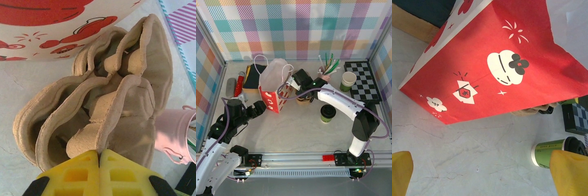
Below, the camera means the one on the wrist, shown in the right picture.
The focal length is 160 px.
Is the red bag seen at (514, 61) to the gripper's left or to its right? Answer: right
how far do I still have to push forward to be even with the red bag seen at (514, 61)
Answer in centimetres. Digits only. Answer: 7
